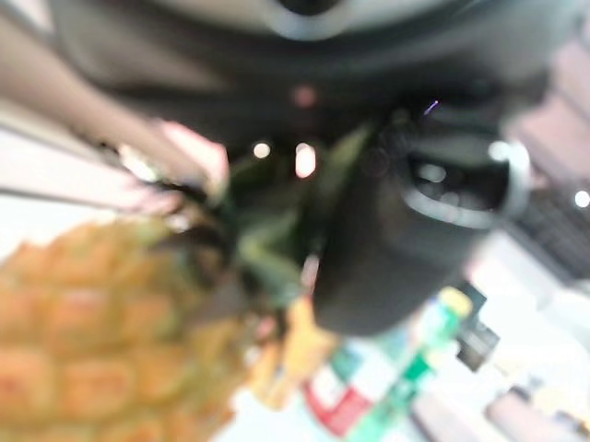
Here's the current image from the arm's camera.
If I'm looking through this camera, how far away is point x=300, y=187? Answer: 88 millimeters
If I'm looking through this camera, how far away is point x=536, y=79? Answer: 49 millimeters
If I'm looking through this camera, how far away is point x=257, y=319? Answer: 102 millimeters
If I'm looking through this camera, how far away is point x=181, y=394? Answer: 101 millimeters
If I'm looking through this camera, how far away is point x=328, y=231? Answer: 82 millimeters
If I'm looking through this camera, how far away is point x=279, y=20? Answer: 42 millimeters
